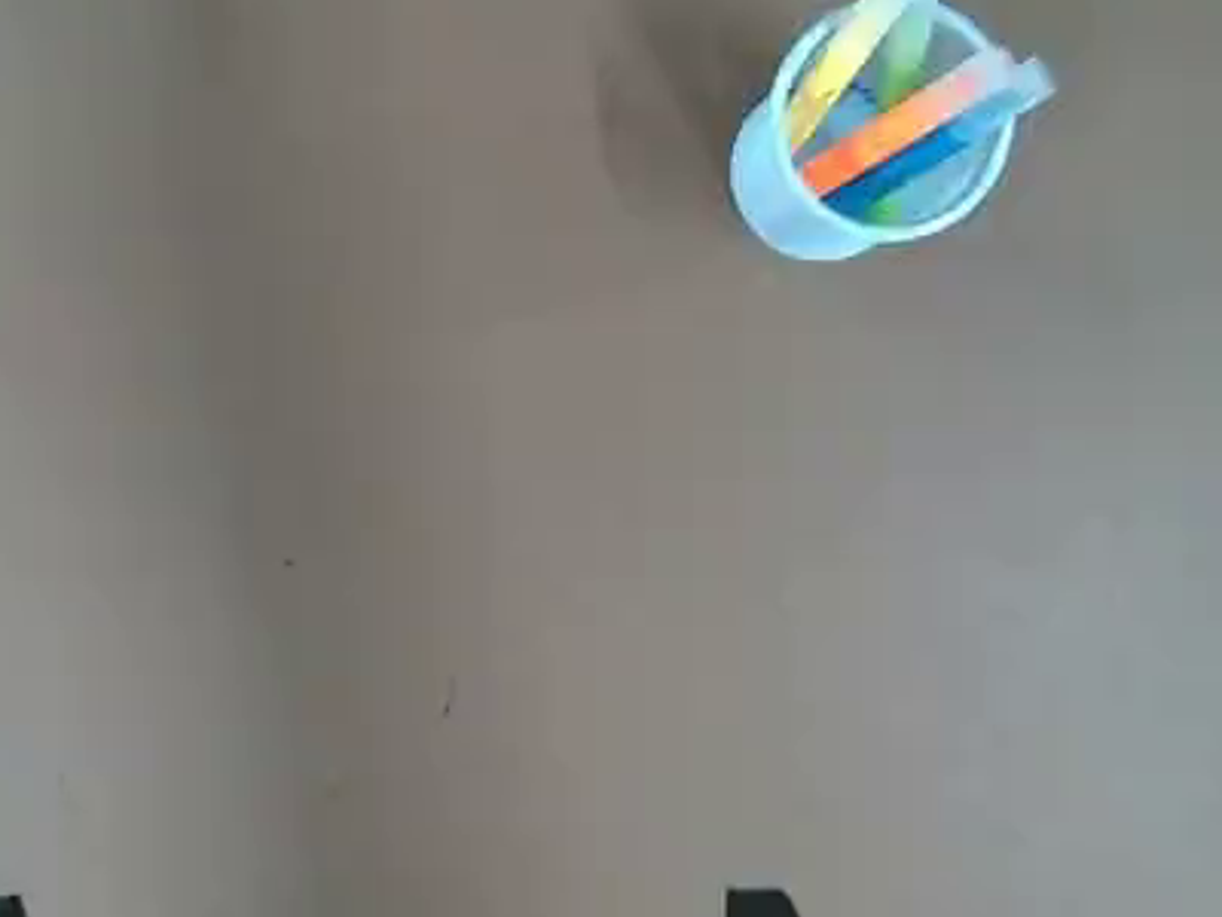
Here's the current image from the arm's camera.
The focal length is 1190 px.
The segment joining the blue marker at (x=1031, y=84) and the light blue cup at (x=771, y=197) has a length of 10.7 centimeters.
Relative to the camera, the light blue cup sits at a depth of 49.5 centimeters.
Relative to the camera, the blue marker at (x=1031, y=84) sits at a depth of 42.1 centimeters.
